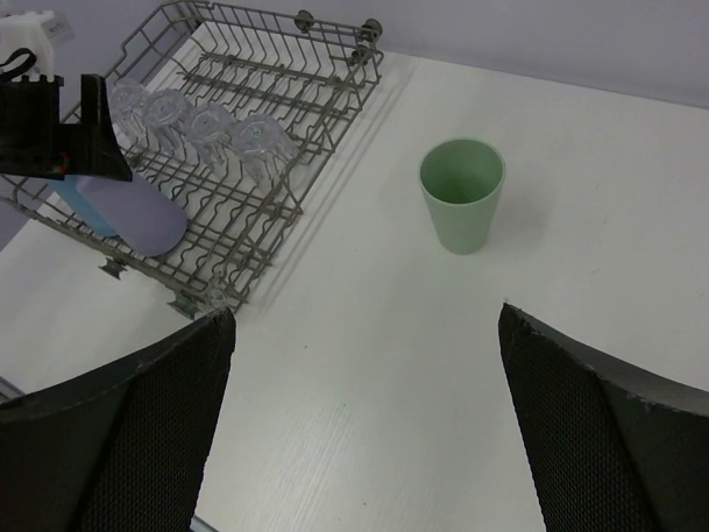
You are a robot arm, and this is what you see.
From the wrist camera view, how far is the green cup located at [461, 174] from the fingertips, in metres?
The green cup located at [461, 174] lies roughly 0.397m from the fingertips.

